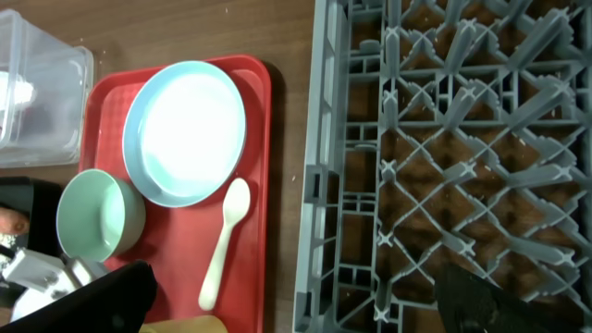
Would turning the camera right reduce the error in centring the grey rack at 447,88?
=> yes
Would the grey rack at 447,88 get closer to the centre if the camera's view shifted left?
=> no
